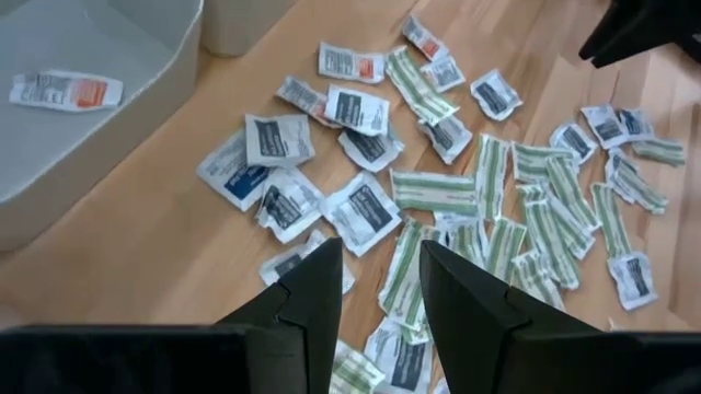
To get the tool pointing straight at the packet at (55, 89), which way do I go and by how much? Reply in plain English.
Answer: 0.213m left and 0.045m up, then it's aligned.
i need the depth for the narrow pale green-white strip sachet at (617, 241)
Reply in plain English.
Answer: 0.370m from the camera.
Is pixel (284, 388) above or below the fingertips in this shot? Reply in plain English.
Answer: In the shot, pixel (284, 388) is below the fingertips.
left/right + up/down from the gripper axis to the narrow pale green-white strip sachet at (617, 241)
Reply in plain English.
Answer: Move the gripper 0.267m right and 0.111m down.
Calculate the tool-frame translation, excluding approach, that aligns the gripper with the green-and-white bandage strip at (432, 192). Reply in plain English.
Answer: You'd move 0.059m right and 0.045m down.
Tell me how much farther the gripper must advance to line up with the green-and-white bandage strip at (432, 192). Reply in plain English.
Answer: 0.202m or so.
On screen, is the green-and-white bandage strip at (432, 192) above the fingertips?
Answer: Yes.
